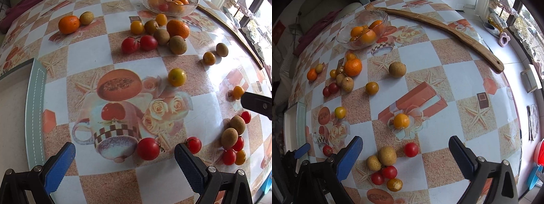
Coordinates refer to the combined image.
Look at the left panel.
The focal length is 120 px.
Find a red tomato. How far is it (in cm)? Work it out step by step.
Location: (148, 149)
Endpoints: (140, 157), (157, 140)
Apparent size = sqrt((157 - 140)^2 + (157 - 140)^2) = 24 px
Actual size ≈ 2.2 cm
Depth = focal length * actual size / apparent size = 120 * 2.2 / 24 = 11.0 cm
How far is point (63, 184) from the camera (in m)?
0.114
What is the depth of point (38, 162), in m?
0.100
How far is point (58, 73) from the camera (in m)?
0.148
